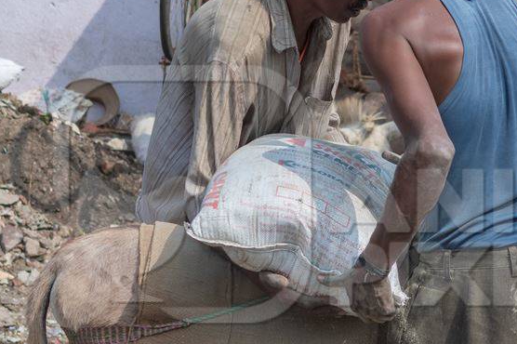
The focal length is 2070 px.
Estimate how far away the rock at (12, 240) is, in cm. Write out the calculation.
Endpoints: (9, 224), (9, 251)
Real span ≈ 17.8 cm
Span in pixels = 251 − 224 = 27 px
Distance = focal length × real span / span in pixels = 2070 × 17.8 / 27 = 1364.7 cm
